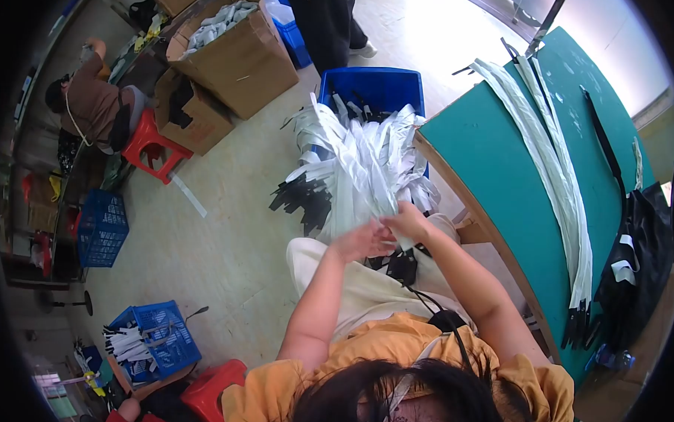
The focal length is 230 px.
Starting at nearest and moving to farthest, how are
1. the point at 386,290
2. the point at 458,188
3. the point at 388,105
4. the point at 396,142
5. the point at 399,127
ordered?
the point at 458,188
the point at 386,290
the point at 396,142
the point at 399,127
the point at 388,105

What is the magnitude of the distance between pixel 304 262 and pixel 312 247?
1.88 inches

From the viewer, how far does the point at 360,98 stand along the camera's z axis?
3.365 ft

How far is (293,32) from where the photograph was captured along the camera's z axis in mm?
1020

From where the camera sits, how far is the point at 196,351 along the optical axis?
1.135m

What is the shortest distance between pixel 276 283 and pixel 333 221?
682 mm

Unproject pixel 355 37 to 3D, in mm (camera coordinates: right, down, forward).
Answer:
(87, -904, 940)

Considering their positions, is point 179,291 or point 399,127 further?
point 179,291

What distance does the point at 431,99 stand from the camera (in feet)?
3.700

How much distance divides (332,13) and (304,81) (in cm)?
74.7

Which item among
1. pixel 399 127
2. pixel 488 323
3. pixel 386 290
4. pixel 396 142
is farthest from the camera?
pixel 399 127

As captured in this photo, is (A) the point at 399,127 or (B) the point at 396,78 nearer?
(A) the point at 399,127

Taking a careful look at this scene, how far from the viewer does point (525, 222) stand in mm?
353

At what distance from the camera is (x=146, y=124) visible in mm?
948

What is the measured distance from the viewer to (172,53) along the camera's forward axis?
0.807 meters

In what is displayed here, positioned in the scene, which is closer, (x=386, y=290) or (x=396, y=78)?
(x=386, y=290)

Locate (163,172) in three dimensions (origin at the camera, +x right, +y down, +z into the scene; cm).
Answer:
(-125.9, -27.8, 128.3)

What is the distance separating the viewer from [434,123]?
41.4 cm

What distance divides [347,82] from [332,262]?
0.901 meters

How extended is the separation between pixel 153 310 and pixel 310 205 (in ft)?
4.268

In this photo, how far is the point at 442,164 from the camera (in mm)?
411

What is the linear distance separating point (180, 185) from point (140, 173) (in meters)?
0.579

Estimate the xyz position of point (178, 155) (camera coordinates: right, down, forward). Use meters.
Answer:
(-1.105, -0.383, 1.282)
